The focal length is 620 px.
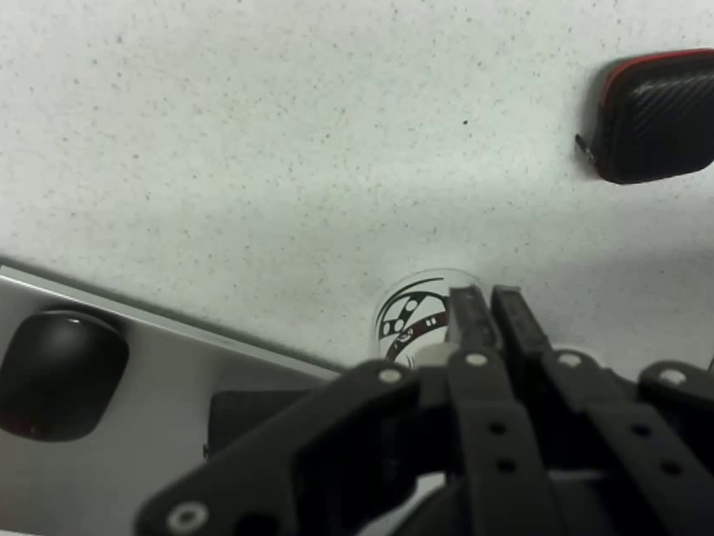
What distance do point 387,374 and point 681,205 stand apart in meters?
0.36

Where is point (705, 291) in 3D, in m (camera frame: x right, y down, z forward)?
(0.258, 0.017, 0.456)

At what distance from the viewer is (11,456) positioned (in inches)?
16.40

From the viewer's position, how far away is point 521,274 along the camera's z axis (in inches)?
16.42

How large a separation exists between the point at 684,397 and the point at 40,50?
0.989 ft

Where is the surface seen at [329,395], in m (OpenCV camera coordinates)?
(-0.005, 0.024, 0.115)

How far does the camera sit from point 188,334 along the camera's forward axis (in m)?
0.38

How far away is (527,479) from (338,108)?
27.0 centimetres

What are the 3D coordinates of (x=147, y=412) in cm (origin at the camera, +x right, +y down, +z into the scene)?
(-13.8, 9.5, 41.3)

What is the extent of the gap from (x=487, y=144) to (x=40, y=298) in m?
0.27

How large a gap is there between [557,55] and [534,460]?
0.29m

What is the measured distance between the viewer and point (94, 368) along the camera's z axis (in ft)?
1.16

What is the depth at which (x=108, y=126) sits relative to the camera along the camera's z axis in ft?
1.04

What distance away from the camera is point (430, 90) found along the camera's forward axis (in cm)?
33.0

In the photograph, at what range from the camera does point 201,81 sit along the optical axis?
0.31 m

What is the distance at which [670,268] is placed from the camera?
436 millimetres

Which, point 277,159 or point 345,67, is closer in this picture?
point 345,67

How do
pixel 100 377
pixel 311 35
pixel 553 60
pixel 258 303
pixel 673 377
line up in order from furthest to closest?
pixel 258 303 > pixel 100 377 > pixel 553 60 > pixel 311 35 > pixel 673 377

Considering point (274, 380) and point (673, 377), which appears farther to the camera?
point (274, 380)

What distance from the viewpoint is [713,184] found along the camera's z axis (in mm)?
397

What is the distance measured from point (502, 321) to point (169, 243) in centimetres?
25.5

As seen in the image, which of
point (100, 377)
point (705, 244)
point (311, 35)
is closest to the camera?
point (311, 35)

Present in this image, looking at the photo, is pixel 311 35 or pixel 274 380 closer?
pixel 311 35
